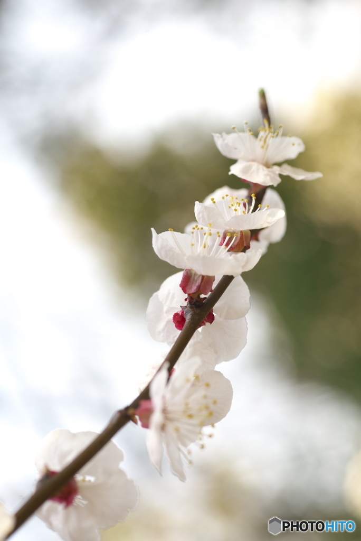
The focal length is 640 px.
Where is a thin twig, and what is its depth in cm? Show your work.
Pixel: (119, 414)
Edge pixels: (7, 538), (231, 276)
Span in pixels = √((231 - 7)² + (538 - 276)²) = 345 px
Real span ≈ 7.6 cm
Distance from the camera = focal length · real span / span in pixels = 640 · 7.6 / 345 = 14.1 cm
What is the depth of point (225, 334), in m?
0.185
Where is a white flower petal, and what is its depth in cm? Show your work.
Pixel: (224, 263)
Edge pixels: (187, 266), (258, 260)
Span in pixels = √((258 - 187)² + (266 - 260)²) = 71 px
Real span ≈ 1.8 cm
Distance from the camera = focal length · real span / span in pixels = 640 · 1.8 / 71 = 16.2 cm
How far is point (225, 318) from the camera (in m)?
0.182
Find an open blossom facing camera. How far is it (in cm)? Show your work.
Pixel: (183, 411)
Edge pixels: (154, 465), (207, 371)
Span in pixels = √((207 - 154)² + (465 - 371)²) = 108 px
Real span ≈ 2.6 cm
Distance from the camera = focal length · real span / span in pixels = 640 · 2.6 / 108 = 15.4 cm
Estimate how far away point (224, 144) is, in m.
0.226
